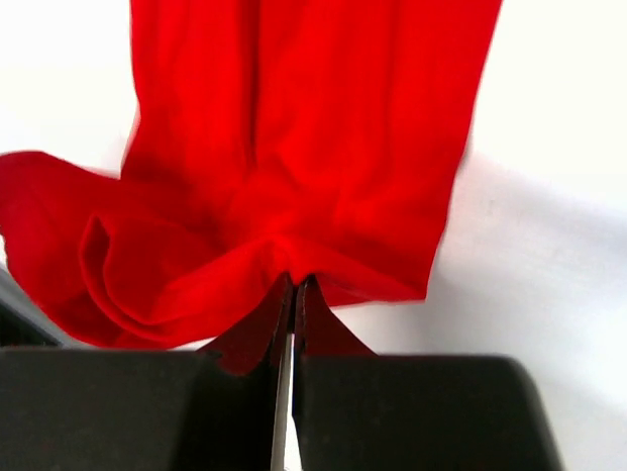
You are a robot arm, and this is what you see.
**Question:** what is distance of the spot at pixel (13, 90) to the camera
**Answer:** ~13.9 inches.

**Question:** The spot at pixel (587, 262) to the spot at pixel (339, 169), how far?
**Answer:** ~5.2 inches.

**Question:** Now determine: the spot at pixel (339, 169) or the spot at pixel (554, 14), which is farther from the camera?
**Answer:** The spot at pixel (339, 169).

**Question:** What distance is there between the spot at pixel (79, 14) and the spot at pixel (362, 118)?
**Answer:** ~9.4 inches.

